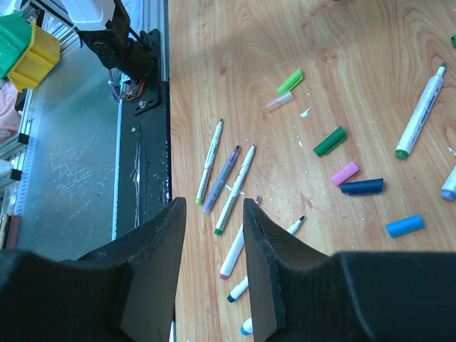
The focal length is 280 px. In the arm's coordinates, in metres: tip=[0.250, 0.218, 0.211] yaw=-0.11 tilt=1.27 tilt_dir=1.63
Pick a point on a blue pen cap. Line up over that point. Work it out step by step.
Blue pen cap: at (409, 224)
Going straight down, the gripper lands at: (305, 241)
Error right in the image ≈ 0.103 m
Error up in the image ≈ 0.008 m
Image right, in the arm's axes = (cos(yaw), sin(yaw)) = (cos(-0.11), sin(-0.11)) = (0.994, -0.110)
Image up, in the arm's axes = (-sin(yaw), cos(yaw)) = (0.110, 0.994)
Move = error right × image right + error up × image up = 0.103 × (0.994, -0.110) + 0.008 × (0.110, 0.994) = (0.103, -0.003) m
New position = tip + move = (0.250, 0.218) + (0.103, -0.003) = (0.353, 0.215) m
Distance to move = √(0.103² + (-0.003)²) = 0.103 m
Lined up before the move (within 0.02 m)? 0.103 ≥ 0.02, so no
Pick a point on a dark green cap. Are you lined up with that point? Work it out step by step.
Dark green cap: at (338, 137)
Going straight down, the gripper lands at: (305, 241)
Error right in the image ≈ 0.053 m
Error up in the image ≈ 0.113 m
Image right, in the arm's axes = (cos(yaw), sin(yaw)) = (cos(-0.11), sin(-0.11)) = (0.994, -0.110)
Image up, in the arm's axes = (-sin(yaw), cos(yaw)) = (0.110, 0.994)
Move = error right × image right + error up × image up = 0.053 × (0.994, -0.110) + 0.113 × (0.110, 0.994) = (0.065, 0.106) m
New position = tip + move = (0.250, 0.218) + (0.065, 0.106) = (0.315, 0.324) m
Distance to move = √(0.065² + 0.106²) = 0.124 m
Lined up (within 0.02 m)? 0.124 ≥ 0.02, so no
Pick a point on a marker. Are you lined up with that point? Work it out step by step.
Marker: at (428, 97)
Going straight down, the gripper lands at: (305, 241)
Error right in the image ≈ 0.145 m
Error up in the image ≈ 0.135 m
Image right, in the arm's axes = (cos(yaw), sin(yaw)) = (cos(-0.11), sin(-0.11)) = (0.994, -0.110)
Image up, in the arm's axes = (-sin(yaw), cos(yaw)) = (0.110, 0.994)
Move = error right × image right + error up × image up = 0.145 × (0.994, -0.110) + 0.135 × (0.110, 0.994) = (0.159, 0.118) m
New position = tip + move = (0.250, 0.218) + (0.159, 0.118) = (0.409, 0.336) m
Distance to move = √(0.159² + 0.118²) = 0.198 m
Lined up (within 0.02 m)? 0.198 ≥ 0.02, so no
